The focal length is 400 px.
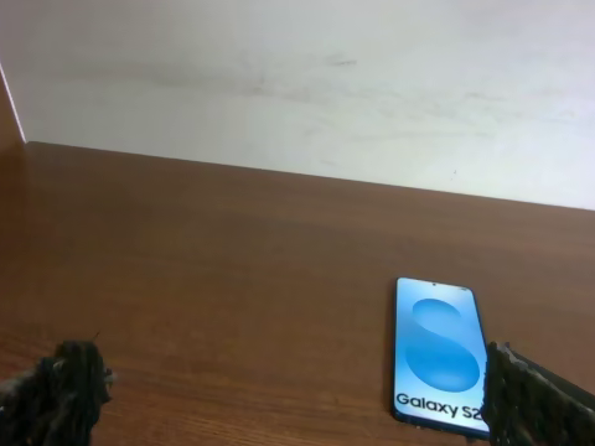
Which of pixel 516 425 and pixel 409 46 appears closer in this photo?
pixel 516 425

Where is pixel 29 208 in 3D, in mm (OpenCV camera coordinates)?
(-327, -17, 491)

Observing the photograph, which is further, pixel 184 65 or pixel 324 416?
pixel 184 65

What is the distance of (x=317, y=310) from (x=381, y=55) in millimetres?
360

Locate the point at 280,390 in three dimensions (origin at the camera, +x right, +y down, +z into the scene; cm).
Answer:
(-1.2, 12.1, 28.9)

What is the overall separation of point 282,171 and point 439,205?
243mm

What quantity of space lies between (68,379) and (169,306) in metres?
0.289

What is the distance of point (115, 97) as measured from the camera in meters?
0.625

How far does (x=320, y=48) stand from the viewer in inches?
21.37

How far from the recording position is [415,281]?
39.9 cm

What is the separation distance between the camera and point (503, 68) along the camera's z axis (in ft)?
1.699

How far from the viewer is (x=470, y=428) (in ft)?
0.871

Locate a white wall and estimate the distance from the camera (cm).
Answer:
[337, 86], 56.3 cm

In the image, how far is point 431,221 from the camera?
0.525 metres

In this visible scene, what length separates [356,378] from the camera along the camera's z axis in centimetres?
30.1

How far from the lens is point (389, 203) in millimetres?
561

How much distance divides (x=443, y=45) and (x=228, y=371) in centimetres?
46.9

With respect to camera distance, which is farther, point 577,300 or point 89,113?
point 89,113
